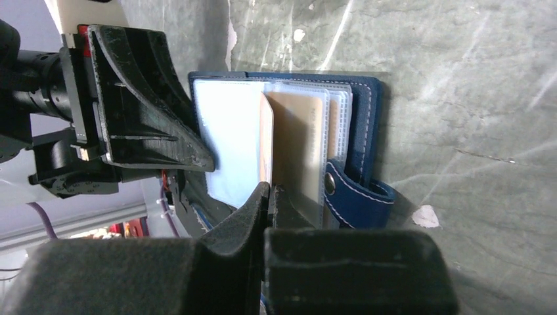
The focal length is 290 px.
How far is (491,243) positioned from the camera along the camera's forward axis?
3.56 inches

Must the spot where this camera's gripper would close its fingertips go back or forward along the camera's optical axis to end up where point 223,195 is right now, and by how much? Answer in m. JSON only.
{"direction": "forward", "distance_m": 0.082}

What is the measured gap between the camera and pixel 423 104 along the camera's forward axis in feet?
0.33

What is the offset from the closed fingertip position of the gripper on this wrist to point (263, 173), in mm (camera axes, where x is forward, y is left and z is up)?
(18, 6, 8)

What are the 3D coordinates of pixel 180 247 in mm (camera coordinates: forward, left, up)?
(34, 13, -11)

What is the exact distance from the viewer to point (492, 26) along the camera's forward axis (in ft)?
0.27

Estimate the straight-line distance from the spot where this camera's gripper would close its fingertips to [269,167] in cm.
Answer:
1.3

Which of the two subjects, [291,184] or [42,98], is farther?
[42,98]

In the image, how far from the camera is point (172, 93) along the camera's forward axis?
0.23 metres

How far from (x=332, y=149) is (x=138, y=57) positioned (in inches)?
6.96

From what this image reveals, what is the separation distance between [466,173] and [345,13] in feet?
0.27

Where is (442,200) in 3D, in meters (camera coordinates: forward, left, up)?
(0.101, -0.057, -0.016)

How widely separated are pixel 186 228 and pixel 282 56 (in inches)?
12.25

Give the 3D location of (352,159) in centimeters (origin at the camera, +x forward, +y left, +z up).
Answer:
(12.4, -3.0, -0.2)

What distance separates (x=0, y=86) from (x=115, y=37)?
0.372ft

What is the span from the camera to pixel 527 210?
81 mm

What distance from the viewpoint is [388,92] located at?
11.2 centimetres

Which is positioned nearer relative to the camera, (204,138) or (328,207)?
(328,207)

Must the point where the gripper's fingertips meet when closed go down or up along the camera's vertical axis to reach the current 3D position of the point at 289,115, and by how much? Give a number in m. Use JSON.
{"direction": "up", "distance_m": 0.040}

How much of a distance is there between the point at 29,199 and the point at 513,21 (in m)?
0.47

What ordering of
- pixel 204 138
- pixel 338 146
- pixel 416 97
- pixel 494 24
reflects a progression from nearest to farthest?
pixel 494 24 → pixel 416 97 → pixel 338 146 → pixel 204 138

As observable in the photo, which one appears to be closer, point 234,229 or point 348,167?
point 234,229

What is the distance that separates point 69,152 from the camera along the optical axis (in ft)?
1.15

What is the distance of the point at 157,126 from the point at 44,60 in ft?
0.37

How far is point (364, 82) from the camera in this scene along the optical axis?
115mm

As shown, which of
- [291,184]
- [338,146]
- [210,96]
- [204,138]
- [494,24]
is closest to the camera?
[494,24]

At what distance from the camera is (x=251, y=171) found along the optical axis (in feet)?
0.64
